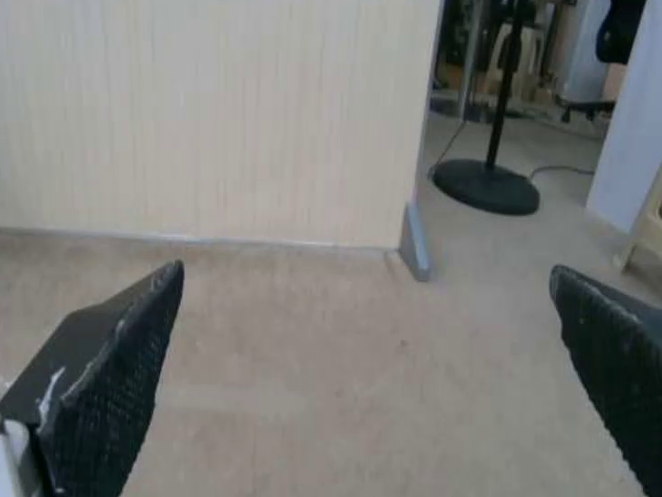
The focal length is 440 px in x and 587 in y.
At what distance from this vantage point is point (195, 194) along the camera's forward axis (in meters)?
1.09

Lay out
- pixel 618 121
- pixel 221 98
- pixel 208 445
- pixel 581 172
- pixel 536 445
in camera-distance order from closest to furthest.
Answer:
pixel 208 445 → pixel 536 445 → pixel 221 98 → pixel 618 121 → pixel 581 172

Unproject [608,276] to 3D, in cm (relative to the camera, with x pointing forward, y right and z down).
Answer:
(132.0, 81.8, 6.3)

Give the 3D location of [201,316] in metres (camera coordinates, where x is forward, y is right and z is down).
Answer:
(0.883, -0.259, 0.104)

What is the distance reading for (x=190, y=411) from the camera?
2.258 ft

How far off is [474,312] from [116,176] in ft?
2.90

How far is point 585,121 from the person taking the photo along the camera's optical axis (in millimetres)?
3259

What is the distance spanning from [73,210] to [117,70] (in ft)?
0.92

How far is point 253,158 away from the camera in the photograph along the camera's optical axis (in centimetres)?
109.5

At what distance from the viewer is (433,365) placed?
2.871 ft

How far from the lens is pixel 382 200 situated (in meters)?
1.19

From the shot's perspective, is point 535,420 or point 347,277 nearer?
point 535,420

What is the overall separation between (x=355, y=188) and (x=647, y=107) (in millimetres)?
1082

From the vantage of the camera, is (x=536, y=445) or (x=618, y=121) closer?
(x=536, y=445)

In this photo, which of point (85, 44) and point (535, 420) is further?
point (85, 44)

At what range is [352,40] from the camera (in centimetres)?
105.9

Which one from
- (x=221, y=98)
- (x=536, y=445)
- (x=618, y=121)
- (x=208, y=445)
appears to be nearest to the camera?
(x=208, y=445)

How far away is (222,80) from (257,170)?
0.18 m

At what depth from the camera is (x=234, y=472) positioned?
613mm

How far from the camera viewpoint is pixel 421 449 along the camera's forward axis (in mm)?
700

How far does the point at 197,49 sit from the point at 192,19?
0.05 metres

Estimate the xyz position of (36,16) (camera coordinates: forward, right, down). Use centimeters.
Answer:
(92.7, -62.0, -36.6)

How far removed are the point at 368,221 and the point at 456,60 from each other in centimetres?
298.0
